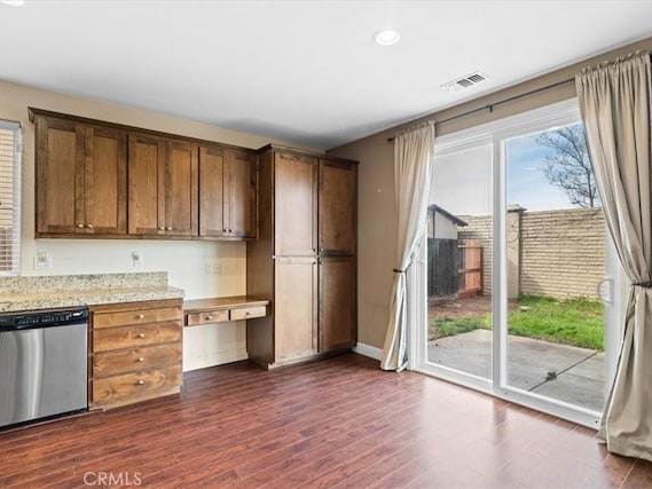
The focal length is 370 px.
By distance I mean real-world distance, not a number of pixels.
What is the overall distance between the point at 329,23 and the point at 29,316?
2.89 m

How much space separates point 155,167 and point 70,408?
2.08 m

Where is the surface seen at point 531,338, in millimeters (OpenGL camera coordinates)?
(1727, -790, -3076)

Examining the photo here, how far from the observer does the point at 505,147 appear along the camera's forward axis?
10.4 feet

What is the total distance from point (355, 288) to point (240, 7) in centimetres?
322

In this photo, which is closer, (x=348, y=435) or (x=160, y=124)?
(x=348, y=435)

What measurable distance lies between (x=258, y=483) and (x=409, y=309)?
2403mm

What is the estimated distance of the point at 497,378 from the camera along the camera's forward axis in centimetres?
319

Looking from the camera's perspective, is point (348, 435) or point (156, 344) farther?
point (156, 344)

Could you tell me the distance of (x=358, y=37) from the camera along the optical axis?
2393mm

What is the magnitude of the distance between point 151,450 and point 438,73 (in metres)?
3.38

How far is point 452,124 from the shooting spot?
356 cm

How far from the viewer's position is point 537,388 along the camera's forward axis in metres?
2.99

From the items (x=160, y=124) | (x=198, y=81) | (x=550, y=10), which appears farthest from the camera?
(x=160, y=124)

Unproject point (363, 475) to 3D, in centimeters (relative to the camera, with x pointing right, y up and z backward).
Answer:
(22, -133, -212)

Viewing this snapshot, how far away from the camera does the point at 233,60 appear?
8.82ft

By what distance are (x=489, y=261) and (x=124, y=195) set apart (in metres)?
3.32

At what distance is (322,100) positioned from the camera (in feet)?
11.1

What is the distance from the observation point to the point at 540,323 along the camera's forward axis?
3.03 metres

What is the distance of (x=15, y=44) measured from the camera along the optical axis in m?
2.48

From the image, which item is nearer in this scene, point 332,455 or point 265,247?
point 332,455

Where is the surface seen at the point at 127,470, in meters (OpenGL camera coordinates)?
(-1.16, -1.33, -2.17)

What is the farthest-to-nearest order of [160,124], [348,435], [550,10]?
[160,124]
[348,435]
[550,10]
